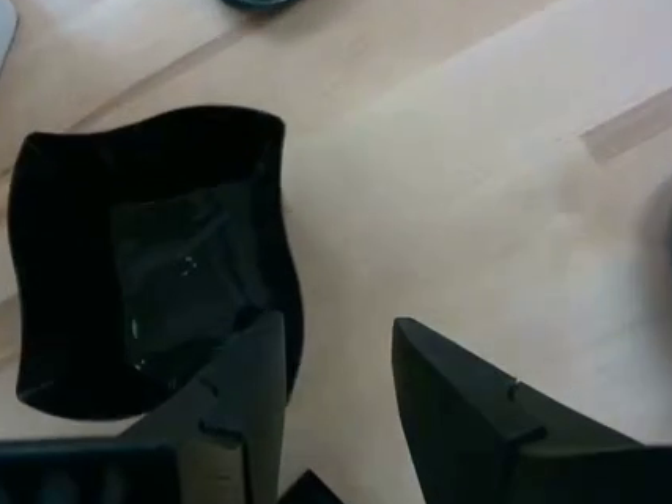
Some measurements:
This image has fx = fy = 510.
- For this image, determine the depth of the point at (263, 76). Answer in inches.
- Roughly 7.1 inches from the viewpoint.
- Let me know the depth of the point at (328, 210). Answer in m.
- That's 0.175 meters.
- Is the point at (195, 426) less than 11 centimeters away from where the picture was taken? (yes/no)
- Yes
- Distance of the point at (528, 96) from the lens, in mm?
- 172 millimeters.
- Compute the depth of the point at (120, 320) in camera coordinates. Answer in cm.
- Looks like 17.4 centimeters.
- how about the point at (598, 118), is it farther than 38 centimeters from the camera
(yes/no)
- No
